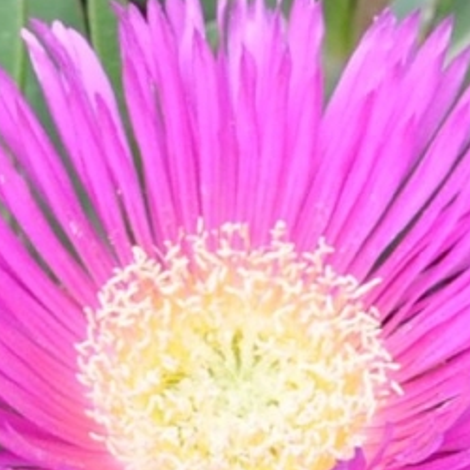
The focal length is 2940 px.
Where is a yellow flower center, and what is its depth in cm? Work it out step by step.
Position in the image: (232, 367)
Edge pixels: (81, 375), (393, 363)
Size in the image = √((393 − 81)² + (375 − 363)²) = 312 px
True size ≈ 3.7 cm
Depth = focal length × true size / size in the image = 2940 × 3.7 / 312 = 34.9 cm
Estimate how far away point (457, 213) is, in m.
0.32
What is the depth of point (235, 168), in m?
0.33
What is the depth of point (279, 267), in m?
0.34
